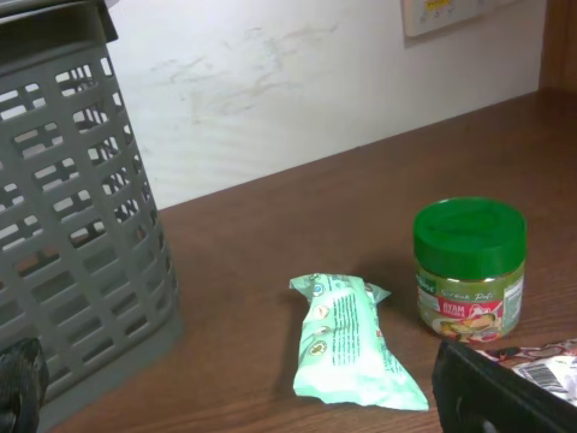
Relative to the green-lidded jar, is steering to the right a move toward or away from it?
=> toward
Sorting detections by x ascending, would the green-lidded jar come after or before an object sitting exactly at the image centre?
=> after
